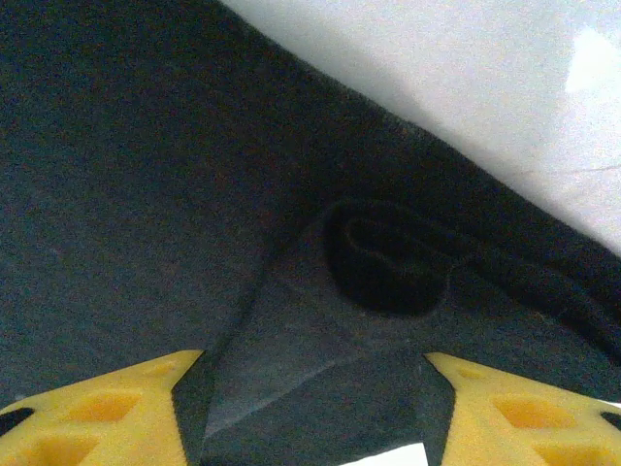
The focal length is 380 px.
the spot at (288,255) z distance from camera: 101 mm
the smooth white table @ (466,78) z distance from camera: 64 mm
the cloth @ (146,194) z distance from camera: 99 mm
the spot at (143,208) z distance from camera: 103 mm
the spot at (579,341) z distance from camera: 93 mm
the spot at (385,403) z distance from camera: 152 mm
